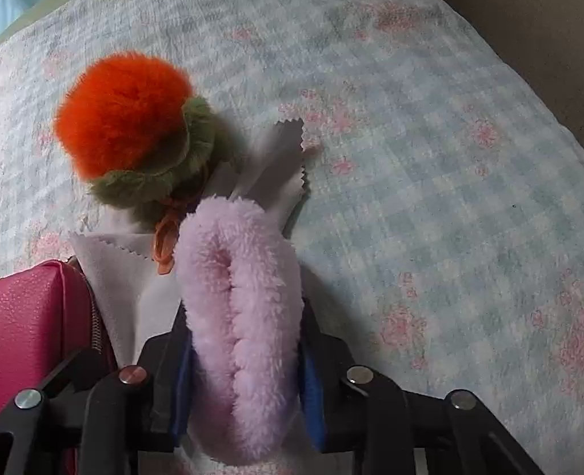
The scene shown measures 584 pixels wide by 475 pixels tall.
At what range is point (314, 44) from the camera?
19.5 cm

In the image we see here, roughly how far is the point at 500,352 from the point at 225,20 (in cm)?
26.4

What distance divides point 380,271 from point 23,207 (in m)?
0.232

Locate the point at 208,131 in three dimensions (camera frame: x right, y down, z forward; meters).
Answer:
(-0.032, -0.042, 0.132)

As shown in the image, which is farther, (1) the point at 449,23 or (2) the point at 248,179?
(1) the point at 449,23

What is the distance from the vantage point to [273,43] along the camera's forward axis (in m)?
0.202

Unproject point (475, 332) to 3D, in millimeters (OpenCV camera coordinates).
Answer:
(75, 39, 126)

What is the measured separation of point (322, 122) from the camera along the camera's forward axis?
0.569ft

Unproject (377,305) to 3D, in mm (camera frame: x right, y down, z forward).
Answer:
(35, 27, 138)

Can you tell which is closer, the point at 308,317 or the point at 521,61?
the point at 308,317

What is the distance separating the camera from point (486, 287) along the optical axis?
13.1cm

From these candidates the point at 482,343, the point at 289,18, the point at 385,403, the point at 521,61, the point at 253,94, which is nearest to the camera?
the point at 385,403

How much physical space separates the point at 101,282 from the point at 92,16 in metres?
0.303

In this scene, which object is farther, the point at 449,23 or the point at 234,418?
the point at 449,23

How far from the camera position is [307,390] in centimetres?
8.3

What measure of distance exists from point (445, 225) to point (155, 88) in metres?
0.140

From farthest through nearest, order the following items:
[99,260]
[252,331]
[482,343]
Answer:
[99,260] → [482,343] → [252,331]

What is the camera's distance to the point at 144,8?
250 millimetres

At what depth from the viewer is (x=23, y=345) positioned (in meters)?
0.105

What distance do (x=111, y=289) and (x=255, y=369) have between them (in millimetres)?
93

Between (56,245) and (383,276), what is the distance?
7.16 inches

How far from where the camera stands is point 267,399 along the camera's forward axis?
0.087 m

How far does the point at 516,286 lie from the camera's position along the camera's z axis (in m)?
0.127
